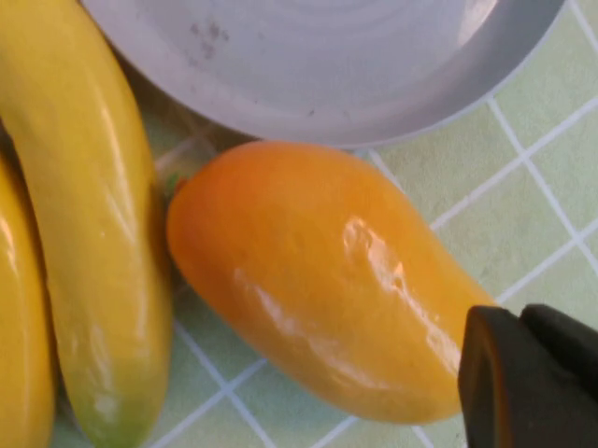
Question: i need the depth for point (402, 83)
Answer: 0.203 m.

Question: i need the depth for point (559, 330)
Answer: 0.098 m.

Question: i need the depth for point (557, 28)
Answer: 0.210 m.

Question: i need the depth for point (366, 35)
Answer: 0.197 m.

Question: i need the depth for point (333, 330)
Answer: 0.155 m.

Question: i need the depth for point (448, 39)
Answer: 0.204 m.

